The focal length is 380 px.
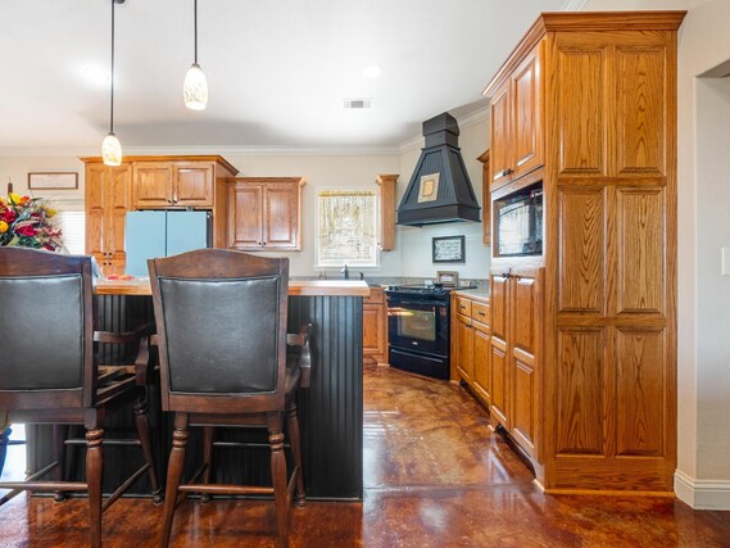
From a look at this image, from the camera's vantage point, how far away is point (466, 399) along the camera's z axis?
3151 mm

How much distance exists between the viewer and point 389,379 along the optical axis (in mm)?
3683

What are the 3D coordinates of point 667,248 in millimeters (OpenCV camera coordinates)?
(1437, -122, 1857)

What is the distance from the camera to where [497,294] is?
2.45 meters

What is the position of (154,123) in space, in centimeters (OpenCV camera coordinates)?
(-232, -165, 402)

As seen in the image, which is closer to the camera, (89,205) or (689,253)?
(689,253)

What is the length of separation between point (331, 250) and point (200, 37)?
9.26 ft

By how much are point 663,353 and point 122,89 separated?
171 inches

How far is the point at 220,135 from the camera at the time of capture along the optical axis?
4433mm

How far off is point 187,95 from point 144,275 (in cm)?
283

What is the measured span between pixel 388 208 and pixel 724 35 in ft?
10.9

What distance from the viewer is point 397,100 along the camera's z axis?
11.9 feet

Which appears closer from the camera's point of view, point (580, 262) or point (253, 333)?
point (253, 333)

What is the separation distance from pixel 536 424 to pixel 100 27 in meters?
3.58

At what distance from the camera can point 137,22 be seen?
238cm

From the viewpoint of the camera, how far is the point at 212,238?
13.4 feet

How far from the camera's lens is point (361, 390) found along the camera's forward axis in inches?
69.6

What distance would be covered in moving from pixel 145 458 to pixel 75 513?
382 mm

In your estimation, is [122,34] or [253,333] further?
[122,34]

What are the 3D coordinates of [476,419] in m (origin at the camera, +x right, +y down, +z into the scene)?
(0.81, 1.06, 2.77)

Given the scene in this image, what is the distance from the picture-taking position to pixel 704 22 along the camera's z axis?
5.64 feet

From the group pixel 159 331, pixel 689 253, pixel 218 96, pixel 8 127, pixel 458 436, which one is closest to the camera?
pixel 159 331

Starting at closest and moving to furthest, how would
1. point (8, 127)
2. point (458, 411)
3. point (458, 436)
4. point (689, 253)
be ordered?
point (689, 253)
point (458, 436)
point (458, 411)
point (8, 127)
